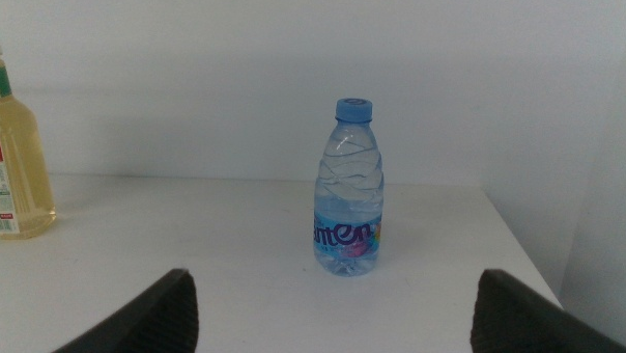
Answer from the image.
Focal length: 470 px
**Question:** Verify: point [177, 228] has smaller depth from the camera than point [474, 115]. (yes/no)
**Answer:** yes

**Question:** Verify: point [600, 121] has smaller depth from the camera than point [415, 263]. (yes/no)
**Answer:** no

**Question:** Verify: point [434, 234] has smaller depth from the camera than point [280, 124]. (yes/no)
**Answer:** yes

**Question:** Point [474, 115] is how far from point [177, 228], in cm?
**Answer:** Just about 40.9 centimetres.

**Question:** Tell me the distance between the camera and point [60, 23]. (in cm)
**Answer:** Point [60, 23] sits about 60.5 centimetres away.

**Question:** I want to know how far point [415, 263] is from point [280, 124]. (in cm)
**Answer:** About 27.4 centimetres.

